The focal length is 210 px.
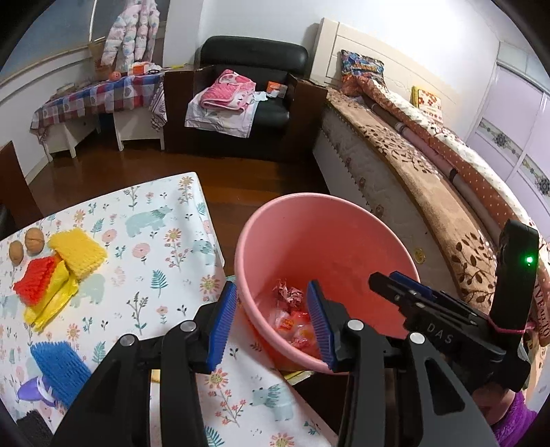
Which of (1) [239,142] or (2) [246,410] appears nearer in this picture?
(2) [246,410]

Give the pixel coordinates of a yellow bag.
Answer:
(51, 303)

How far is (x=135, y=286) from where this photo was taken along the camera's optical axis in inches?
7.32

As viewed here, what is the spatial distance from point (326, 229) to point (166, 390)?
0.973 ft

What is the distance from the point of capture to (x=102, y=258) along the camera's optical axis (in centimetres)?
18.7

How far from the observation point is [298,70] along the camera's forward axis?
4.042ft

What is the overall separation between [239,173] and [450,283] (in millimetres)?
1099

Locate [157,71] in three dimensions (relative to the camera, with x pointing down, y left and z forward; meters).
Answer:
(-0.984, 0.704, 0.862)

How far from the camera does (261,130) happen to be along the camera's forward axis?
3.599 feet

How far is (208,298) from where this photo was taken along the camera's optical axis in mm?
194

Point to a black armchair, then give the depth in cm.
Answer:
(240,97), 94.1 cm

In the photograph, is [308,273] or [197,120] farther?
[197,120]

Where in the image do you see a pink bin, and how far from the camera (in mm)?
(329, 241), 324 mm

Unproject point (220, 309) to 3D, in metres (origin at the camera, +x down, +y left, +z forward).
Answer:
(0.035, 0.024, 0.091)

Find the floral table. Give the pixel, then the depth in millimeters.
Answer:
[144,241], 221 millimeters

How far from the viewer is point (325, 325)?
0.269ft

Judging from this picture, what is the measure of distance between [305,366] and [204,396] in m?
0.091

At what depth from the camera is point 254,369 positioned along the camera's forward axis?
0.505ft

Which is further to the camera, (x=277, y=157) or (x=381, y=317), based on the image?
(x=277, y=157)

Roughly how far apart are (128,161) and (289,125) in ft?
3.421

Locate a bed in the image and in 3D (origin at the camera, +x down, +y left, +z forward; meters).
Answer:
[430, 179], at (-0.165, -0.480, 0.503)

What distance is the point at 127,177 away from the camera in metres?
1.000
